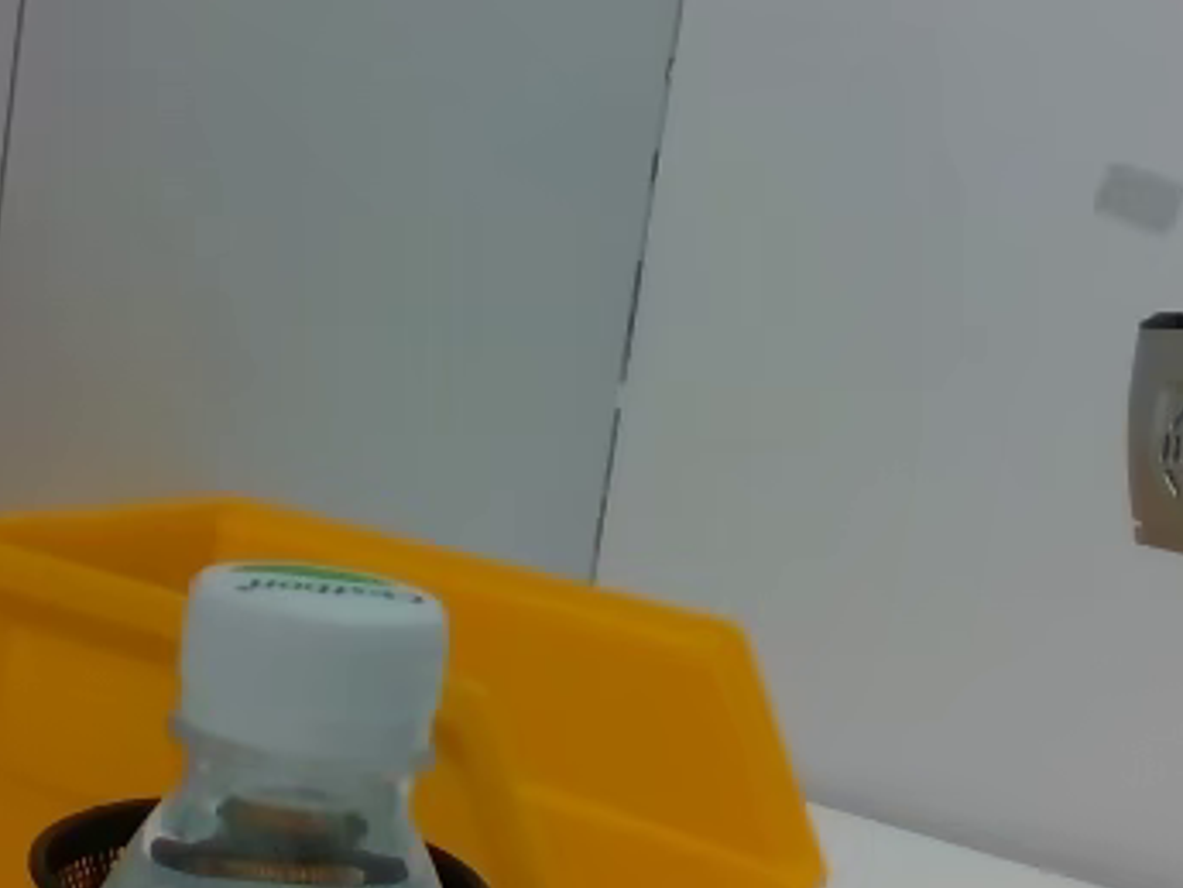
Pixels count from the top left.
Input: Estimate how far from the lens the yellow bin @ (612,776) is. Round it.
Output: 59 centimeters
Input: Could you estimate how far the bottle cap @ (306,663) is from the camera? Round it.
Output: 23 centimeters
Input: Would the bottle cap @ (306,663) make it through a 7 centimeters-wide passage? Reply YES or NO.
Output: YES
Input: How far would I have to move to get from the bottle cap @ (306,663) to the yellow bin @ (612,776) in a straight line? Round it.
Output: 37 centimeters
